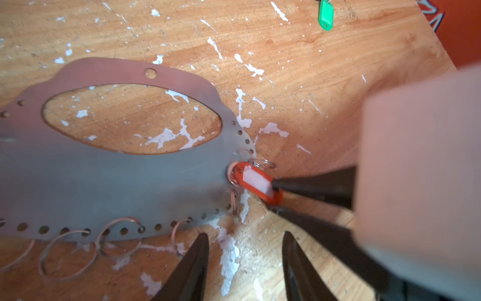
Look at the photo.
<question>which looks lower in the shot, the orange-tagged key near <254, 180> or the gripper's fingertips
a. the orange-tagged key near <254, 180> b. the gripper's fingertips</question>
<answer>b</answer>
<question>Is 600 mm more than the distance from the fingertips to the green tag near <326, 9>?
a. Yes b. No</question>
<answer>a</answer>
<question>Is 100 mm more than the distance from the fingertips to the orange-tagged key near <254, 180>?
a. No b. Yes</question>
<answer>b</answer>
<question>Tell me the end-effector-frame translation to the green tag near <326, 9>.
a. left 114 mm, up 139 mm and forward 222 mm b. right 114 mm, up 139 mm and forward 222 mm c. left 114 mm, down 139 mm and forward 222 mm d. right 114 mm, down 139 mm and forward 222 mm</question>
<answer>b</answer>
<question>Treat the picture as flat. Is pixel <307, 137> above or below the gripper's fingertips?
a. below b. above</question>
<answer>b</answer>
